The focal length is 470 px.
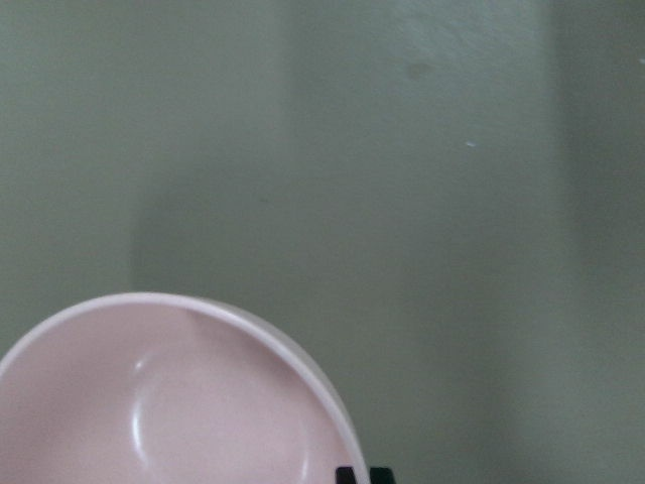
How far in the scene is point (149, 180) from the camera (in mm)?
288

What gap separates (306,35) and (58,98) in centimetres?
16.8

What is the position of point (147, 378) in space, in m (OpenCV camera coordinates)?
(-0.081, 0.063, 0.214)

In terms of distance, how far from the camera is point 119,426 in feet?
0.691

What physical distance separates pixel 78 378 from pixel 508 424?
21.0 cm

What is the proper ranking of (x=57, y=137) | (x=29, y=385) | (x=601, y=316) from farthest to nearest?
(x=57, y=137) > (x=601, y=316) > (x=29, y=385)

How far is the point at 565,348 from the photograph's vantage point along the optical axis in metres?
0.237

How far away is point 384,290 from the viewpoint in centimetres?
25.7

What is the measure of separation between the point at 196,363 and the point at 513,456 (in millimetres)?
169

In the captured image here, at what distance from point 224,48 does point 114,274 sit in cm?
15.5

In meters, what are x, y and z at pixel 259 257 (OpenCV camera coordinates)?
(-0.038, 0.010, 0.273)

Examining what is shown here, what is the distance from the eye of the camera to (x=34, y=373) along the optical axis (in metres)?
0.193

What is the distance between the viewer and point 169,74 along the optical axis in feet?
0.934

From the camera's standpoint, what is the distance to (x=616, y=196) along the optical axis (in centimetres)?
23.2

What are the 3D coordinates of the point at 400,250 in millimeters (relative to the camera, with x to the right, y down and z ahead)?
(42, 6, 255)

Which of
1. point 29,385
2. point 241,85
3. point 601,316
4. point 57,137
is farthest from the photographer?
point 57,137

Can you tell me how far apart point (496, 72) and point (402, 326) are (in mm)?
144

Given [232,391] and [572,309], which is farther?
[572,309]

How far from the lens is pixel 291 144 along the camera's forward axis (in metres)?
0.268

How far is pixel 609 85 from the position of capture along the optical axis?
233mm

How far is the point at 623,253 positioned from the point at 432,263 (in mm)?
93

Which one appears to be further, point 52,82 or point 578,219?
point 52,82

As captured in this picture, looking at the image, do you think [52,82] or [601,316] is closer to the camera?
[601,316]
